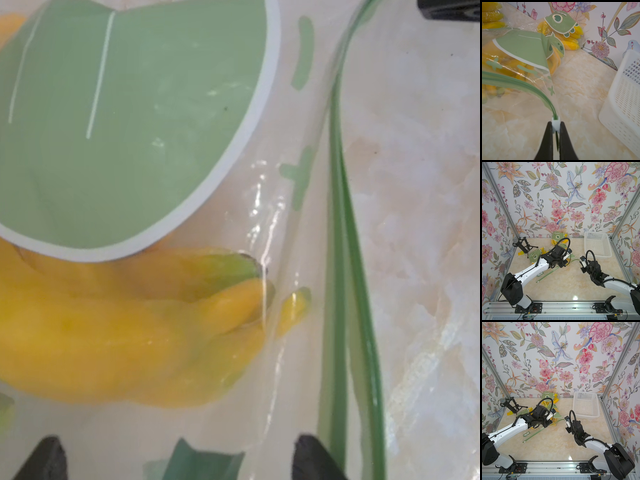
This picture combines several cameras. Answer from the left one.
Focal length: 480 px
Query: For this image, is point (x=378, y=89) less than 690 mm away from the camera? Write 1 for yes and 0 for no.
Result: 1
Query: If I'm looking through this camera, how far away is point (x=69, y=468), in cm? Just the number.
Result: 26
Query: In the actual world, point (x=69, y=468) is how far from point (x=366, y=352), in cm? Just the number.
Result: 17
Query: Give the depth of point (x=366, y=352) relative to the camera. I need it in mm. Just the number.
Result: 266
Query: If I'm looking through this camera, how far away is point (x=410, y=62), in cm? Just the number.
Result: 28
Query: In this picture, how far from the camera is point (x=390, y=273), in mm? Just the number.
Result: 272
